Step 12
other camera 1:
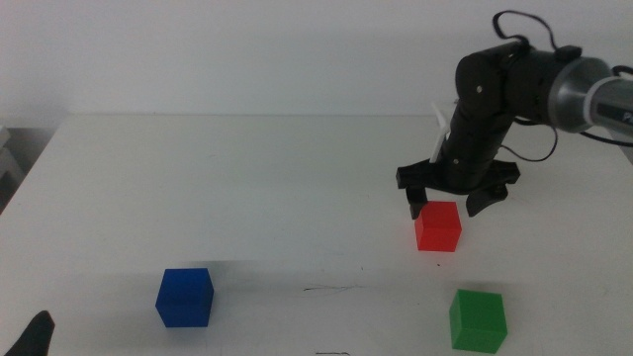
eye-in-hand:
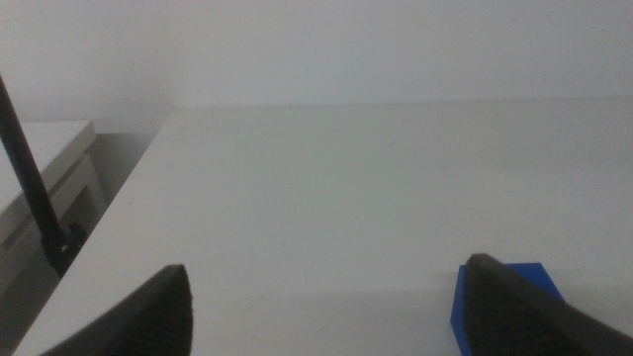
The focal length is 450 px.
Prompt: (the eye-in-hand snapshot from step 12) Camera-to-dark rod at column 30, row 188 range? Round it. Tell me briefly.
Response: Maybe 0.41 metres.

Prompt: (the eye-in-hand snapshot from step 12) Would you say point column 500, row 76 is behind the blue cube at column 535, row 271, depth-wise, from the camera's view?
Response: yes

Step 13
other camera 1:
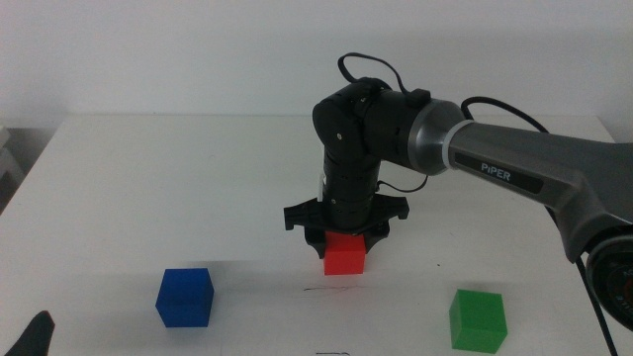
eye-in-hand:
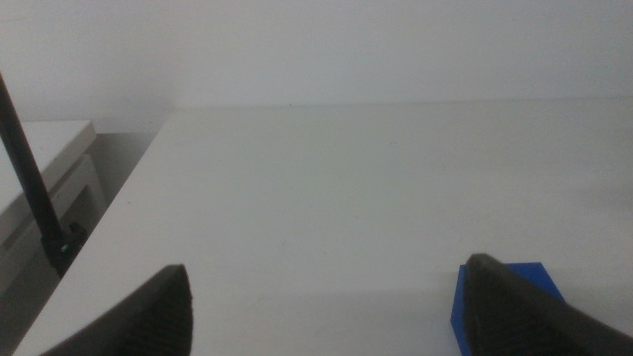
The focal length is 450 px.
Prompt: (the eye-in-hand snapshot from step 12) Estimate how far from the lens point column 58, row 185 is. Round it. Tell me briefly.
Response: About 0.55 metres.

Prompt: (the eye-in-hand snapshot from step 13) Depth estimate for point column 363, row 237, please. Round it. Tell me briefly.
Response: Maybe 0.39 metres.

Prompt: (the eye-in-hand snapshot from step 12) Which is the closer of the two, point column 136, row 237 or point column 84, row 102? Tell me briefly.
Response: Point column 136, row 237.

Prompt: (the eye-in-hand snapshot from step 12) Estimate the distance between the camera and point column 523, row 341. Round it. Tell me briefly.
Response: About 0.09 metres from the camera.

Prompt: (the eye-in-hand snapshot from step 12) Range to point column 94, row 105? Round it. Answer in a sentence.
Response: That's 0.63 metres.

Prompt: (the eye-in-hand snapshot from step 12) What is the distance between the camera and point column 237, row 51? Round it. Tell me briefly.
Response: Roughly 0.60 metres from the viewpoint.

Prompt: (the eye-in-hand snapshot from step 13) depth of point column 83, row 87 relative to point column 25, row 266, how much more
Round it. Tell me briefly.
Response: Roughly 0.16 metres.

